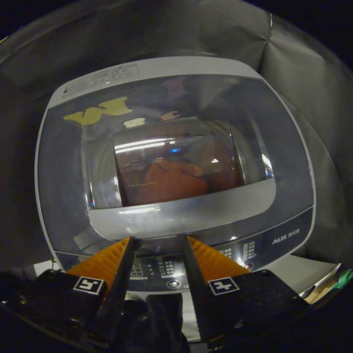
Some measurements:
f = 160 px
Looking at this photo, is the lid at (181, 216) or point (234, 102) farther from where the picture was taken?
point (234, 102)

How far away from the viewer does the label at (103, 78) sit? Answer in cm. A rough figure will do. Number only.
16

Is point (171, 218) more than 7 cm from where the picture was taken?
Yes

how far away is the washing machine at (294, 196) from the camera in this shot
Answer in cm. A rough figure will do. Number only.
15

